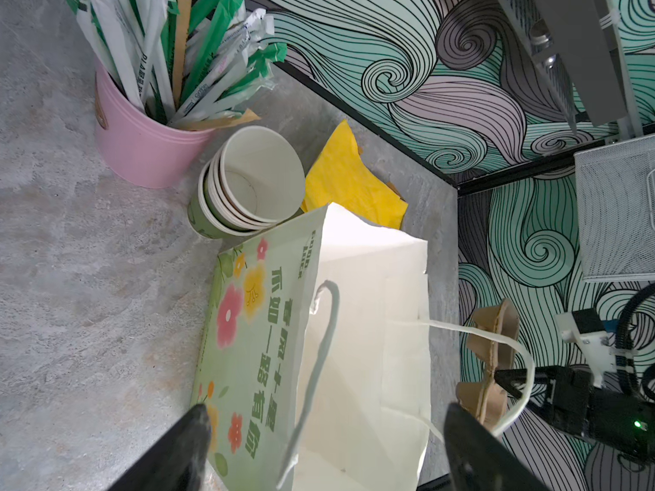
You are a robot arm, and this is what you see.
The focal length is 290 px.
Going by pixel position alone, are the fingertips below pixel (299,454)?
No.
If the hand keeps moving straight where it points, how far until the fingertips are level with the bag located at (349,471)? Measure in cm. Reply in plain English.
Along the gripper's pointing direction, the bag located at (349,471) lies ahead of the fingertips by 8.9 cm.
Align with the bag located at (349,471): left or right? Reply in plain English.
Aligning the TCP with the bag located at (349,471) requires a shift to the right.
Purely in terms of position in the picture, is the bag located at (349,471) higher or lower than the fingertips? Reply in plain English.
The bag located at (349,471) is lower in the picture.
